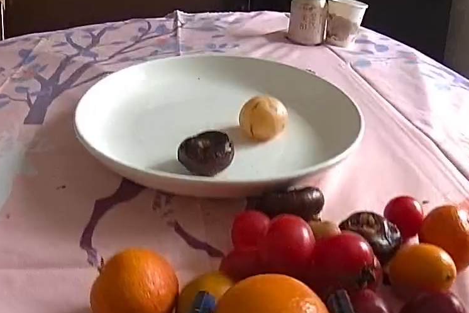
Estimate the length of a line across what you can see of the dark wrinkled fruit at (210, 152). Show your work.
Physical size ≈ 4.1 cm
Edges: (181, 164), (233, 144)
Size in pixels = √((233 - 181)² + (164 - 144)²) = 56 px
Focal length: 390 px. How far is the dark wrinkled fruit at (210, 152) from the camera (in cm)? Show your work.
Distance = focal length · physical size / size in pixels = 390 · 4.1 / 56 = 28.6 cm
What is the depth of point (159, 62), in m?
0.41
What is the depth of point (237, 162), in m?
0.31
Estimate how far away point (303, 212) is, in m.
0.24
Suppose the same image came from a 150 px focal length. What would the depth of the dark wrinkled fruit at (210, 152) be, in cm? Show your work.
Distance = focal length · physical size / size in pixels = 150 · 4.1 / 56 = 11.0 cm
